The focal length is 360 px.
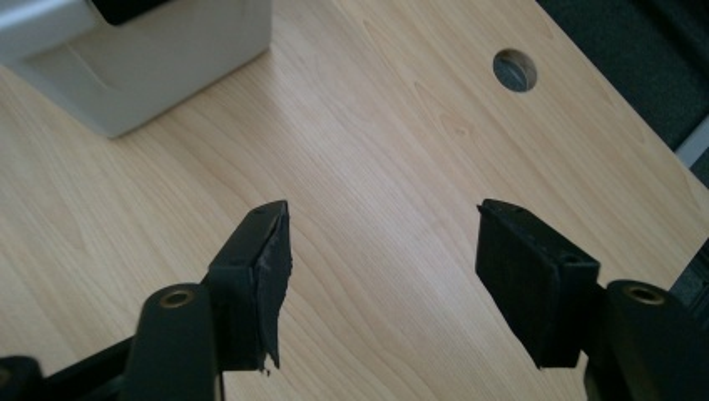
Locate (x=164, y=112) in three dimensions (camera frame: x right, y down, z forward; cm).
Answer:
(-14.9, -6.9, 28.4)

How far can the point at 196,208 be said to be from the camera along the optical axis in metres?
0.272

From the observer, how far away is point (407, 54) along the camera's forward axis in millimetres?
341

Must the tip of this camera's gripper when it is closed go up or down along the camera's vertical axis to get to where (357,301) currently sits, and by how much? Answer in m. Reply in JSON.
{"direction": "down", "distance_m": 0.071}

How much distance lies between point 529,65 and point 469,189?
0.510 ft

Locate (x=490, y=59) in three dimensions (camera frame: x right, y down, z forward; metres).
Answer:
(0.136, -0.140, 0.359)

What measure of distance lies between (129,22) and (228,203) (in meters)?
0.132

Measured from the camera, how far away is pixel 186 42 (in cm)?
23.5

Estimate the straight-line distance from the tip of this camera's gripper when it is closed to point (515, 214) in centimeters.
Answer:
3.9

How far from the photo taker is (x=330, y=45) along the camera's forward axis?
328 mm

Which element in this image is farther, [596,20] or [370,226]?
[596,20]

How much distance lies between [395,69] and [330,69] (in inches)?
2.39

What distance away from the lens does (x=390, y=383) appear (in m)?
0.267

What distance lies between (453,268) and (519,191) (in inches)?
3.85

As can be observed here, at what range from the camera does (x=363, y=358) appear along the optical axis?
26.7 cm

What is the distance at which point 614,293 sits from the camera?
64 mm

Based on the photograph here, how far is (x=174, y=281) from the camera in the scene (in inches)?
10.15

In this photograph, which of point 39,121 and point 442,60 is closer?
point 39,121

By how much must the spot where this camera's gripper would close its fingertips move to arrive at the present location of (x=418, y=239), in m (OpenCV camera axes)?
(0.044, 0.026, 0.186)

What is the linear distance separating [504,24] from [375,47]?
14.6 centimetres

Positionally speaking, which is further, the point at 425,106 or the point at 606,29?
the point at 606,29

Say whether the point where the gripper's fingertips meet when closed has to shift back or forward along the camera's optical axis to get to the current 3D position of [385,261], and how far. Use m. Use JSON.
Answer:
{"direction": "forward", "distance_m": 0.176}

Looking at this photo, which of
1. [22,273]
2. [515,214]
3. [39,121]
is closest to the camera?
[515,214]

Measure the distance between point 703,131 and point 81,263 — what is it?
5.458 ft

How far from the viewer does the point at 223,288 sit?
68 millimetres

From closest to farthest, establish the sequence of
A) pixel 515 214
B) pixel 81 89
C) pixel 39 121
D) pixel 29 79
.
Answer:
pixel 515 214
pixel 29 79
pixel 81 89
pixel 39 121

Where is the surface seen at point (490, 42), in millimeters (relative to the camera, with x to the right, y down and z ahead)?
(138, -158, 364)
